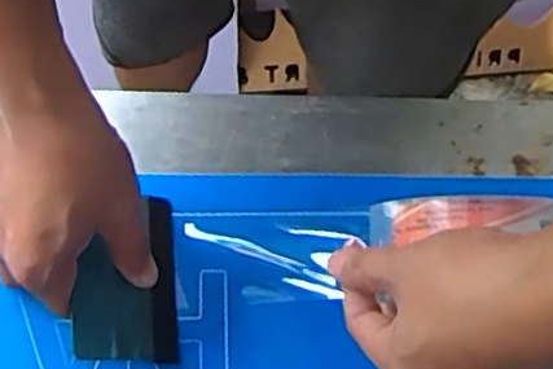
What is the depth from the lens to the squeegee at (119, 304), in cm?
44.8
